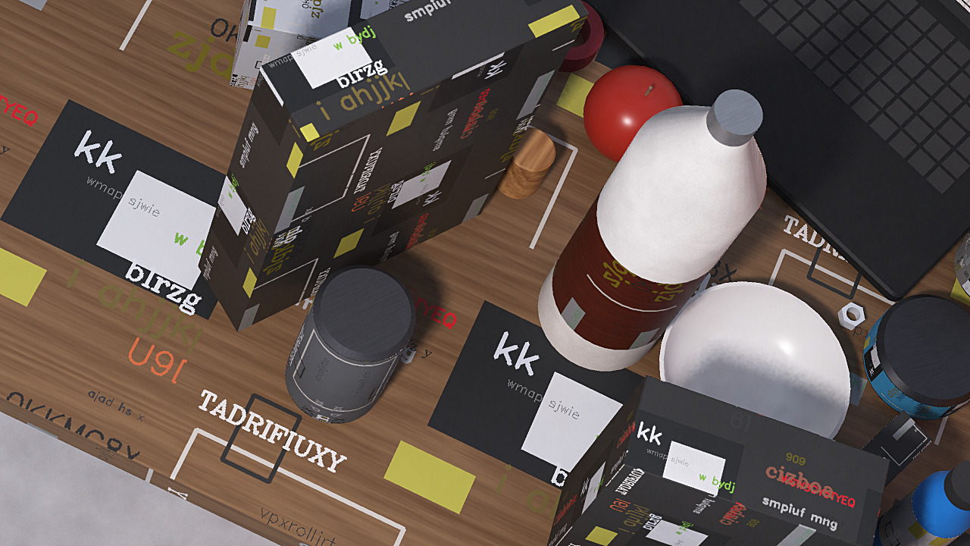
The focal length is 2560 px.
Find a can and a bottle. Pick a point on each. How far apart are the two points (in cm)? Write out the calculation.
Can: pixel (349, 343), depth ~ 159.8 cm
Bottle: pixel (655, 231), depth ~ 157.2 cm
Gap across the image ~ 20.1 cm
Depth gap = 159.8 - 157.2 = 2.6 cm
Total distance = sqrt(gap across the image**2 + depth gap**2) = sqrt(20.1**2 + 2.6**2) = 20.3 cm
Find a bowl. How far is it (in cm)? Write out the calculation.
Position in the image: (759, 356)
Edge pixels: (674, 318), (848, 378)
Apparent size = sqrt((848 - 674)**2 + (378 - 318)**2) = 184 px
Physical size ~ 12.8 cm
Distance = focal length * physical size / apparent size = 2560 * 12.8 / 184 = 178.1 cm
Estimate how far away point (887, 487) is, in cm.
178.0
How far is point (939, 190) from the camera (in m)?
1.87
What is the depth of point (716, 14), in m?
1.89
